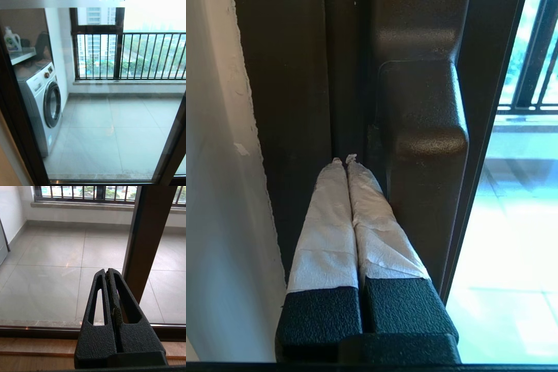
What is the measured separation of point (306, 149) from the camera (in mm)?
226

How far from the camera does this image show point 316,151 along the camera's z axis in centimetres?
22.8

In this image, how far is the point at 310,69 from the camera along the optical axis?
19.6 cm

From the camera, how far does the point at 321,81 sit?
0.659 feet

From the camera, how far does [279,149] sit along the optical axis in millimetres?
220

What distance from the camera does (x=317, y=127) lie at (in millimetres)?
218

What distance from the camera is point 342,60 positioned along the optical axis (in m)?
0.195

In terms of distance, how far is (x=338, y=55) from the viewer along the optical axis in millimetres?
193
